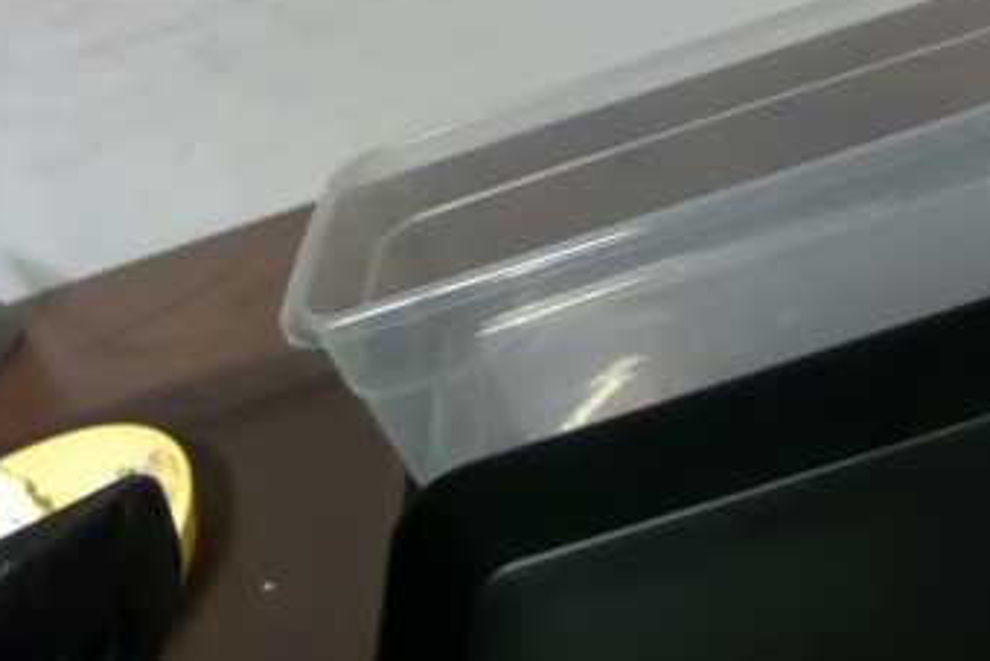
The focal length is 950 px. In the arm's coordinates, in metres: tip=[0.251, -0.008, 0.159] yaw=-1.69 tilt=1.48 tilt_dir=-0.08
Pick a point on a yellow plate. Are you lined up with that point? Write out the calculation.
Yellow plate: pixel (71, 461)
Spot straight below the gripper: below the picture
Gap right in the picture ≈ -0.317 m
Gap up in the picture ≈ 0.246 m
Picture right, in the arm's axes = (cos(yaw), sin(yaw)) = (cos(-1.69), sin(-1.69)) = (-0.119, -0.993)
Picture up, in the arm's axes = (-sin(yaw), cos(yaw)) = (0.993, -0.119)
Move = gap right × picture right + gap up × picture up = -0.317 × (-0.119, -0.993) + 0.246 × (0.993, -0.119) = (0.282, 0.286) m
Target = tip + move = (0.251, -0.008) + (0.282, 0.286) = (0.533, 0.278) m
Distance to move = √(0.282² + 0.286²) = 0.402 m
Lined up (within 0.02 m)? 0.402 ≥ 0.02, so no
